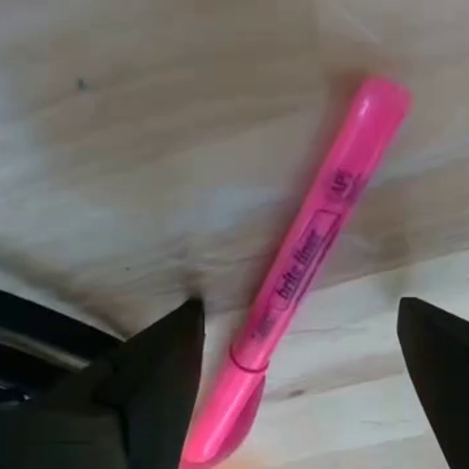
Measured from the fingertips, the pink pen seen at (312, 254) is 0.9 in away.
